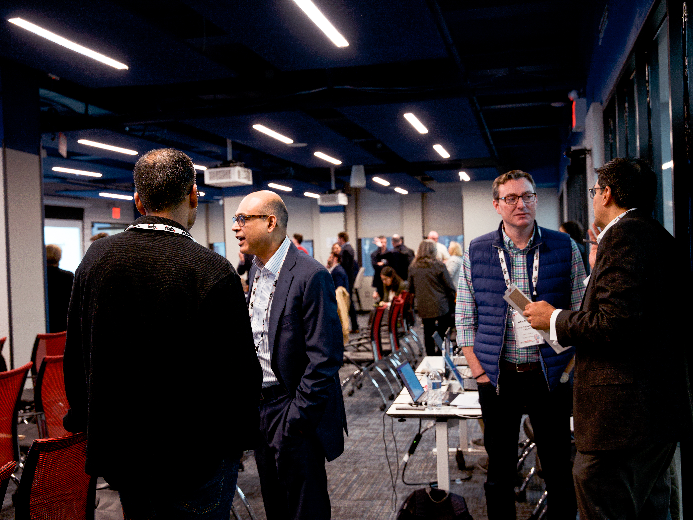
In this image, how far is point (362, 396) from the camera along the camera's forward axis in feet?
20.3

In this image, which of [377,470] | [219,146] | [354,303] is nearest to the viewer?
[377,470]

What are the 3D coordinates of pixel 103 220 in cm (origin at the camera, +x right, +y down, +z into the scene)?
(-800, -130, 1770)

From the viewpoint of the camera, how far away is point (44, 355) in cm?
487

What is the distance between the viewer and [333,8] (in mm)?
4085

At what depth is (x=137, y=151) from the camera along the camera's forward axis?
9391mm

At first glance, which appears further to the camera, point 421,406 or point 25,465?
point 421,406

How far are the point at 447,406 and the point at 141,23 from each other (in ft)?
12.2

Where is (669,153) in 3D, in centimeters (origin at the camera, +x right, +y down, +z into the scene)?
(165, -54, 277)

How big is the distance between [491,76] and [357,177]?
5072 mm

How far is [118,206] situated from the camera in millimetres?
18029

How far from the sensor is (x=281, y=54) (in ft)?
16.6

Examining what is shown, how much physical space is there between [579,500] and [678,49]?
1.81 m

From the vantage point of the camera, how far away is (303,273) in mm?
2102

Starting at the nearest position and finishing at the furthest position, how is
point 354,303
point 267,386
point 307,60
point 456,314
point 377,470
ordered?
point 267,386
point 456,314
point 377,470
point 307,60
point 354,303

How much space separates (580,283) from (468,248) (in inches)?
20.2

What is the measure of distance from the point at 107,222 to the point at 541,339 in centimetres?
1804

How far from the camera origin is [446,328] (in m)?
7.25

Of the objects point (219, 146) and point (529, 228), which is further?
point (219, 146)

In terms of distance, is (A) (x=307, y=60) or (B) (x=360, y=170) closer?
(A) (x=307, y=60)

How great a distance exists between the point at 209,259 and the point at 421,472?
3.13 metres

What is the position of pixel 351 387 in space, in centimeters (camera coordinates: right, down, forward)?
(6, 153, 647)

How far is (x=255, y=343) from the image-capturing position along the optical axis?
217 centimetres
